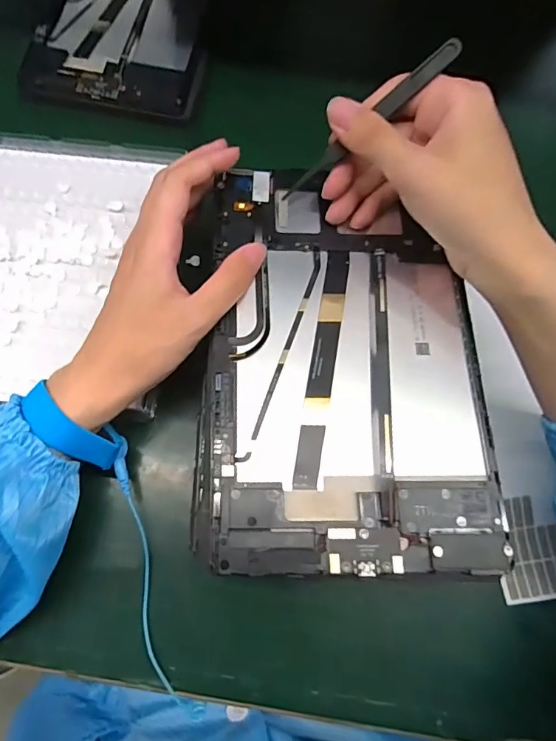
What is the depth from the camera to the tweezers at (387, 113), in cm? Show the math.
Edge pixels: (288, 194), (462, 43)
Physical size across the view: about 12.7 cm
Apparent size = sqrt((462 - 288)^2 + (194 - 43)^2) = 230 px
Focal length: about 460 px
Distance from the camera = focal length * physical size / apparent size = 460 * 12.7 / 230 = 25.4 cm
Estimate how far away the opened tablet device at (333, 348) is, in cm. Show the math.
Edge pixels: (300, 171), (300, 575)
Physical size across the view: about 22.5 cm
Apparent size = 575 - 171 = 404 px
Distance from the camera = focal length * physical size / apparent size = 460 * 22.5 / 404 = 25.6 cm
